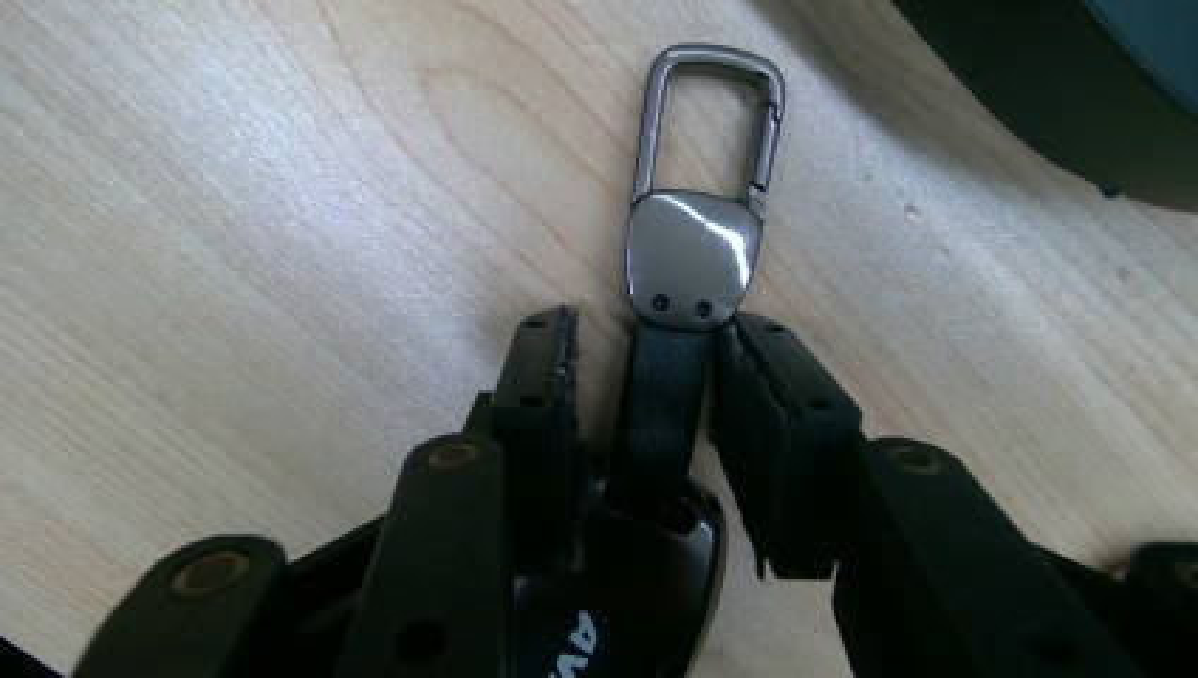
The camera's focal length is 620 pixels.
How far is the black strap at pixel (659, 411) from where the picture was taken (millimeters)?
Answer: 88 millimeters
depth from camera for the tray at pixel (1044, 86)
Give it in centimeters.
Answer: 8.3 centimeters
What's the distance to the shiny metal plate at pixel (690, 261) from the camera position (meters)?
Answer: 0.085 meters
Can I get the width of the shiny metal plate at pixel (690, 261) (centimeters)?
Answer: 1.8 centimeters
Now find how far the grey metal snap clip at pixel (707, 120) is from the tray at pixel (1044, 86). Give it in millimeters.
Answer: 46 millimeters
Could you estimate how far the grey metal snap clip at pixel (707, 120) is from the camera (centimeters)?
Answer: 9.8 centimeters
